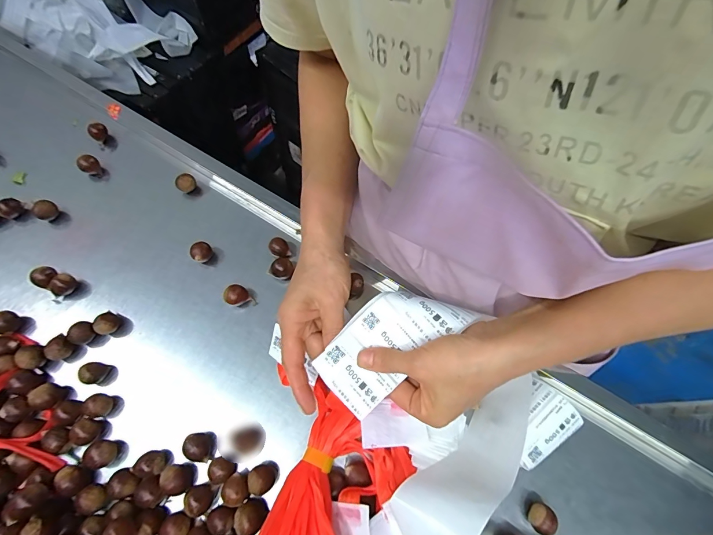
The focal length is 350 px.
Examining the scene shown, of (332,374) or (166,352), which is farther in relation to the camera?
(166,352)

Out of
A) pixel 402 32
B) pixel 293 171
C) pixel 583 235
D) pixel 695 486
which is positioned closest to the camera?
pixel 583 235

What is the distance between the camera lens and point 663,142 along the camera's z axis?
5.42 inches

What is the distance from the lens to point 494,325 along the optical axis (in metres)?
0.266

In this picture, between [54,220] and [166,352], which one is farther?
[54,220]

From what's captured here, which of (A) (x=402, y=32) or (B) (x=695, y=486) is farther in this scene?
(B) (x=695, y=486)

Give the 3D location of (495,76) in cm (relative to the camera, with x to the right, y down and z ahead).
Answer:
(6.2, -8.6, 15.8)

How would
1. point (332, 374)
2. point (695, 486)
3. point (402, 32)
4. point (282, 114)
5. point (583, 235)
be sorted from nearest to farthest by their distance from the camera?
point (583, 235) → point (402, 32) → point (332, 374) → point (695, 486) → point (282, 114)

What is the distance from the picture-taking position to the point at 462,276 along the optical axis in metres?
0.301

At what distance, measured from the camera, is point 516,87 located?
0.155 meters

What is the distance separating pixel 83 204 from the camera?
43.2cm

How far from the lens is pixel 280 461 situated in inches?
13.07

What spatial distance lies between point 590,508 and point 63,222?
0.634m

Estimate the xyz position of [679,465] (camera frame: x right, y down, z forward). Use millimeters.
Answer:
(311, 191, 338)

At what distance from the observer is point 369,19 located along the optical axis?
0.624ft

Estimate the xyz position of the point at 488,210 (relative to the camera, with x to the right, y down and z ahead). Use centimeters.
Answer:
(7.3, -3.1, 19.4)

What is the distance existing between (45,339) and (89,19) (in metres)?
0.857

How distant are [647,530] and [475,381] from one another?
0.254 metres

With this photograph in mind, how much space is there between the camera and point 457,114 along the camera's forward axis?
16.6 cm

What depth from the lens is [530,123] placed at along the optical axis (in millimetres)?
163

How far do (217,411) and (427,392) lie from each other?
212 millimetres

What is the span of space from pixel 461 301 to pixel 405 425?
12.1 centimetres

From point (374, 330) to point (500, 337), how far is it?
3.87 inches
